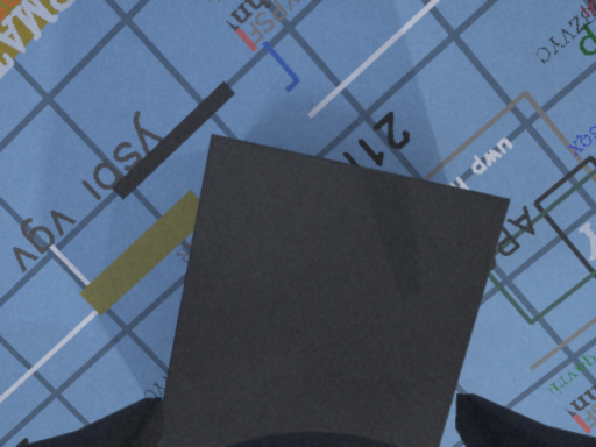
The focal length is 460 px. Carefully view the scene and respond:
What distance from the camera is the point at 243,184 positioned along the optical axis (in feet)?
0.453

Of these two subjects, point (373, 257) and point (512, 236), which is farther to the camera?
point (512, 236)

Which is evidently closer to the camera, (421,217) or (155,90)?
(421,217)

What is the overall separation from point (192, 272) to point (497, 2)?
0.534ft

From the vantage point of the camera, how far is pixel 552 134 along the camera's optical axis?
0.639 ft

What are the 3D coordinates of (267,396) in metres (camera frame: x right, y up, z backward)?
(-0.010, -0.056, -0.148)

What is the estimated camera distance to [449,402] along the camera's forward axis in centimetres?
14.7

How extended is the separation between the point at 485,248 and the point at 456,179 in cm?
6.7

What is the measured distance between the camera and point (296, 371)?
14.7cm

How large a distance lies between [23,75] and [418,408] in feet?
0.676

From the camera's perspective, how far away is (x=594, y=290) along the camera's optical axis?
20.4 cm

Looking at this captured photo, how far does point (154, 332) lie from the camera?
0.699 feet

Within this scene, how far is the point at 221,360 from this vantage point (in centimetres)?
14.7

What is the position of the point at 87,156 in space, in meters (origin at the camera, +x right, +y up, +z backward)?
(-0.093, 0.030, -0.202)

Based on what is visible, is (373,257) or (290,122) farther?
(290,122)

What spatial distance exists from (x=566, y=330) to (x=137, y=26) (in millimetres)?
231

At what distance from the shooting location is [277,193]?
13.8cm
